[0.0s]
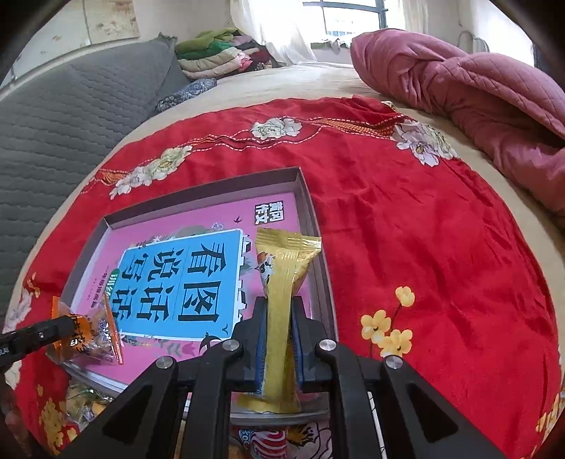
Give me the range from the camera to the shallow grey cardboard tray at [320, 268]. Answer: about 14.7 cm
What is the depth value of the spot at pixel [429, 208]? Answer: about 19.5 cm
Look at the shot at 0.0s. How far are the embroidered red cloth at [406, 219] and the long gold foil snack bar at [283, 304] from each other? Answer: about 15.9 cm
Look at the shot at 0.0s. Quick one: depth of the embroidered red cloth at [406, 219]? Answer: about 18.8 cm
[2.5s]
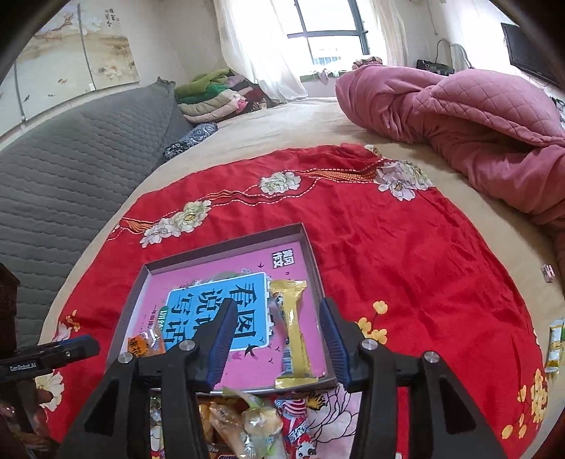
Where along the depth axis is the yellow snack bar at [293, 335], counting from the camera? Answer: about 18.9 cm
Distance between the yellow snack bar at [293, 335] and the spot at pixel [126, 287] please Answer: about 34.7 cm
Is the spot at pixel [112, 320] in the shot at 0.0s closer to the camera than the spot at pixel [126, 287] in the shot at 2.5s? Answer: yes
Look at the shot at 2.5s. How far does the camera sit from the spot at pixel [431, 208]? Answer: about 32.1 cm
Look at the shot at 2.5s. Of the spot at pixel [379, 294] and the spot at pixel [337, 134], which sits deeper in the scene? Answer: the spot at pixel [337, 134]
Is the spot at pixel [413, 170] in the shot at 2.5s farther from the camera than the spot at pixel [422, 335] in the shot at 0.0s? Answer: yes
